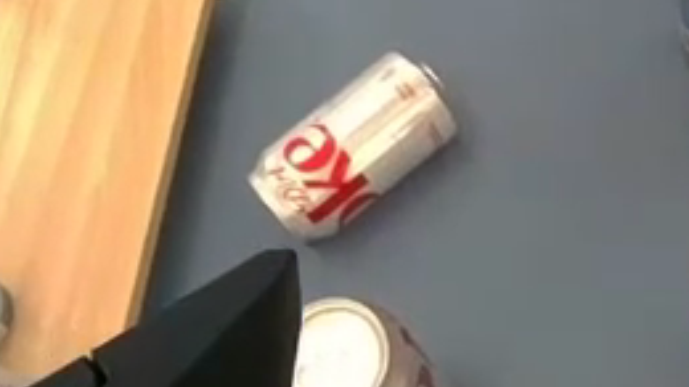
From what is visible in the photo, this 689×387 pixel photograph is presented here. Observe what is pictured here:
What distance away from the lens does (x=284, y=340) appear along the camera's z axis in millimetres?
100

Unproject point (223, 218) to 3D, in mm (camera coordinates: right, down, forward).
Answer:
(-75, 15, 564)

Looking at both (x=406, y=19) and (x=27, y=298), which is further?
(x=406, y=19)

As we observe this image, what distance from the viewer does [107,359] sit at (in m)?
0.08

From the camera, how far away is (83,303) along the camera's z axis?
51.5 cm

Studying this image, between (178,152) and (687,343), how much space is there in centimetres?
35.5

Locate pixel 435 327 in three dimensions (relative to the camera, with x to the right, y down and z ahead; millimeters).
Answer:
(52, 73, 477)

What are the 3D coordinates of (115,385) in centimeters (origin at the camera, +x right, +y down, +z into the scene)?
(-1.8, 1.5, 7.3)

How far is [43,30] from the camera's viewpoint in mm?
655

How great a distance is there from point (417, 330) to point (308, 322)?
128 millimetres

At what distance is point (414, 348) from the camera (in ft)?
1.25

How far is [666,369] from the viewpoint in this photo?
1.387ft

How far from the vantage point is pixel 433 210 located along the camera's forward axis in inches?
20.23

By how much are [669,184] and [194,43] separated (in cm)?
32.9

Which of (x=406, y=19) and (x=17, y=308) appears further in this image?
(x=406, y=19)

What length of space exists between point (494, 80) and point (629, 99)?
0.288ft

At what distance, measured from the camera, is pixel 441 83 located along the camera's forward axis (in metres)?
0.56

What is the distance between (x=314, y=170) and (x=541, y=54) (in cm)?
17.2

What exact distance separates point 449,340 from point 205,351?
1.327ft

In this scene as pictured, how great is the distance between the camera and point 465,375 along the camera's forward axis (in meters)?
0.46
